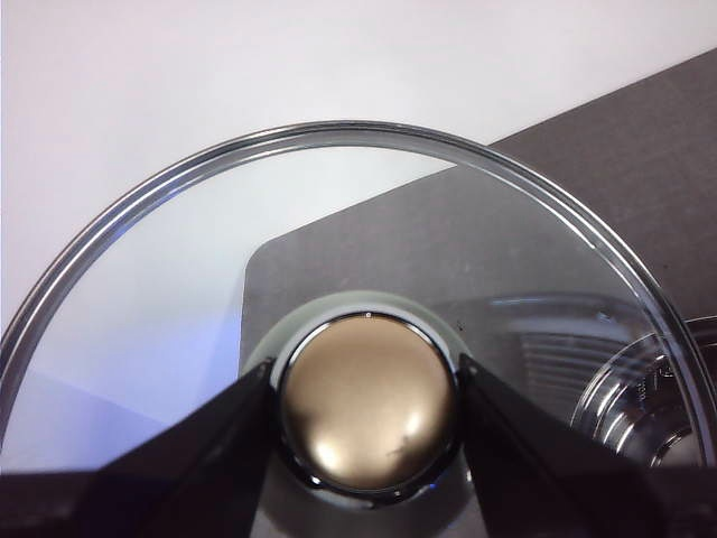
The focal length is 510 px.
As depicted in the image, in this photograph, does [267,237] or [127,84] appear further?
[267,237]

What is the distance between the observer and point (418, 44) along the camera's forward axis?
643mm

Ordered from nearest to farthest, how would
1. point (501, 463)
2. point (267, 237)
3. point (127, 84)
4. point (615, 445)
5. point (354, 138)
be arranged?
1. point (501, 463)
2. point (354, 138)
3. point (615, 445)
4. point (127, 84)
5. point (267, 237)

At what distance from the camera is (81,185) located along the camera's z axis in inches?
29.70

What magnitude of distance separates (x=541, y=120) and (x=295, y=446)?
2.408 ft

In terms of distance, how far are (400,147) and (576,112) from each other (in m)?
0.65

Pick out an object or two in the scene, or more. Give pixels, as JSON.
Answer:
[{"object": "glass lid", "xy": [202, 257]}]

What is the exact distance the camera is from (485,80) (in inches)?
26.97

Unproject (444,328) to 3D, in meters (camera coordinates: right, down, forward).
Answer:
(0.018, 0.014, 0.119)

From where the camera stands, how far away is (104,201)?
0.77 meters

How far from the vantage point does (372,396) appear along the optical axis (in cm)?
10.6

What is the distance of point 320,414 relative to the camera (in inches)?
4.16

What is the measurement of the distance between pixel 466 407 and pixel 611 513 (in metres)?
0.05

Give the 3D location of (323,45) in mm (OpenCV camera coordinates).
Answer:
(-55, -281, 639)

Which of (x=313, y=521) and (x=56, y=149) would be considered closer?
(x=313, y=521)

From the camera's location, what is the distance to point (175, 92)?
26.74 inches

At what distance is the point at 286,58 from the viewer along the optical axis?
65.2 cm

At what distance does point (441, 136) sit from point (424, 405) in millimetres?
107
